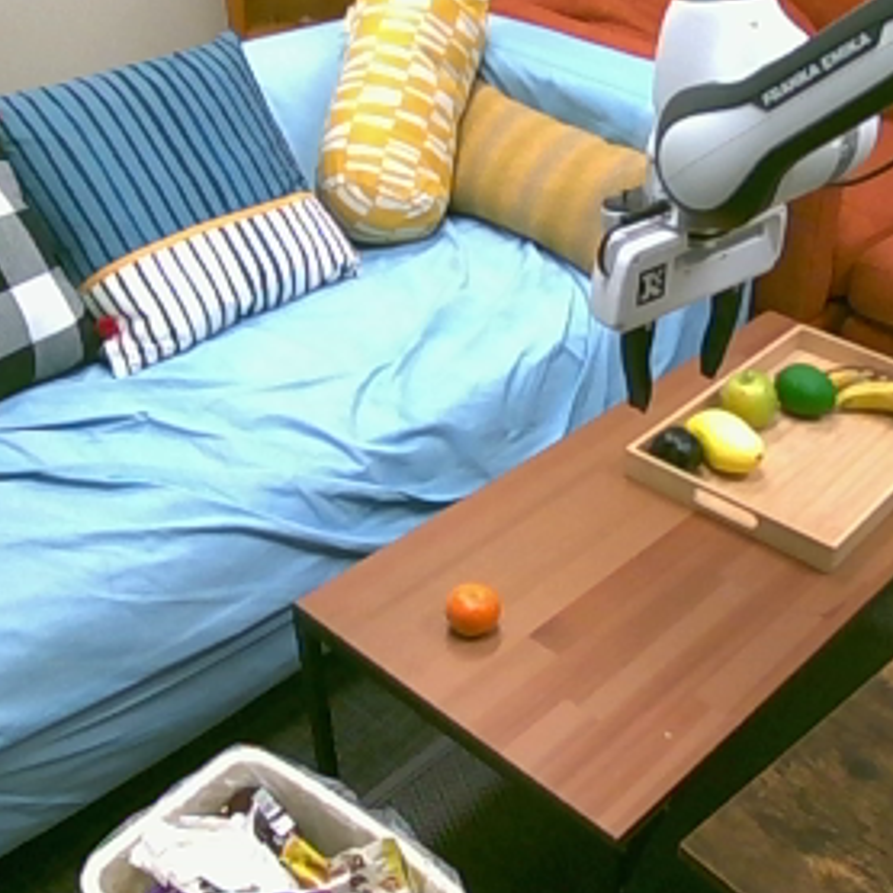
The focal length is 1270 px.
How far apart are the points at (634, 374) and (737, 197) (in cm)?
26.8
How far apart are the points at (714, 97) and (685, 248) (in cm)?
20.6
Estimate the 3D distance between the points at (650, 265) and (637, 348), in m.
0.08
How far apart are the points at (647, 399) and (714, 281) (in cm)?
11.7
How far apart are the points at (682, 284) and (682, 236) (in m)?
0.04
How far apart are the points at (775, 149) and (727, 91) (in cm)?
5.2
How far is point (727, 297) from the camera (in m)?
1.11
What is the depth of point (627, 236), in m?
1.00
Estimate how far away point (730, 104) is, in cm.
83.2
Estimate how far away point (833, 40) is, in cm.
77.5
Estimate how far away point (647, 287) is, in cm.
102.2
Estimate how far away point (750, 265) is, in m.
1.10
